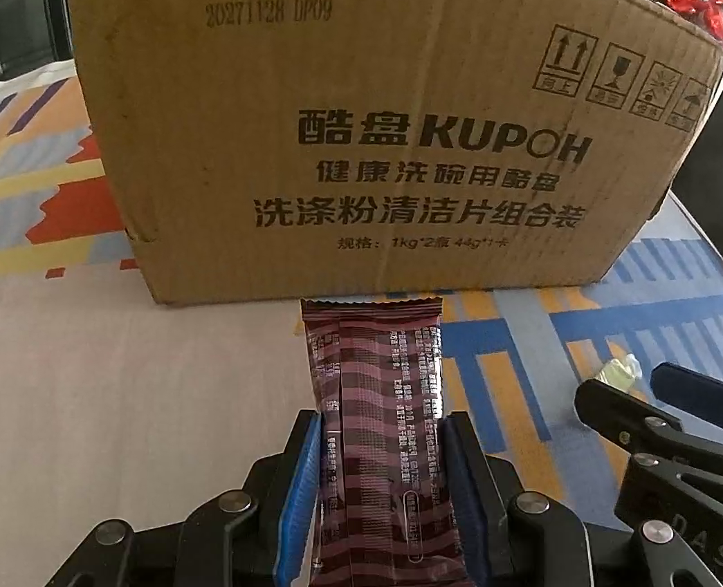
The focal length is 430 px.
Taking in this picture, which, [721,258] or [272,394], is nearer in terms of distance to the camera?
[272,394]

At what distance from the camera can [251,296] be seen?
181 mm

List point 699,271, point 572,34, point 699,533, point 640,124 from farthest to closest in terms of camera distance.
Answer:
point 699,271
point 640,124
point 572,34
point 699,533

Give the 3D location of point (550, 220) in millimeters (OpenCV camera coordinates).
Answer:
(79, -31, 164)

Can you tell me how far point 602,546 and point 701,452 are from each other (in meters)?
0.052

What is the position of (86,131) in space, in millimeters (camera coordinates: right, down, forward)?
(-232, -139, 286)

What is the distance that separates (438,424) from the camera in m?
0.116

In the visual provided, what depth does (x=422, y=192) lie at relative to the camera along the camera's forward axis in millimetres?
146

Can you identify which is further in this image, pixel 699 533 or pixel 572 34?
pixel 572 34

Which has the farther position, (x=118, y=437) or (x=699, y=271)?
(x=699, y=271)

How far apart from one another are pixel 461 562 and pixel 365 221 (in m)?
0.117

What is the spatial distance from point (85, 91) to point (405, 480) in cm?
14.5

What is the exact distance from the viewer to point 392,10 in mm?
93

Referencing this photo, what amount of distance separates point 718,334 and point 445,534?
0.233 meters

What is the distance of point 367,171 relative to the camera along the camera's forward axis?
0.445 feet

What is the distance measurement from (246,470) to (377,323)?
0.072m

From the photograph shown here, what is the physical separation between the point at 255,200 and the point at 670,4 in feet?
8.840

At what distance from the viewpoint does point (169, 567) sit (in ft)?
0.205

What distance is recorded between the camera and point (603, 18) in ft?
0.302

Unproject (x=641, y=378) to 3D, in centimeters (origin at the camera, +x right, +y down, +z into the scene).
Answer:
(14.0, 4.1, 17.7)

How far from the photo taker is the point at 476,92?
11.5 cm

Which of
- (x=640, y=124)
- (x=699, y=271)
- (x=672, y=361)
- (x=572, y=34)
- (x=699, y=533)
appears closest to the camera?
(x=699, y=533)

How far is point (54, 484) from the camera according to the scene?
0.405ft
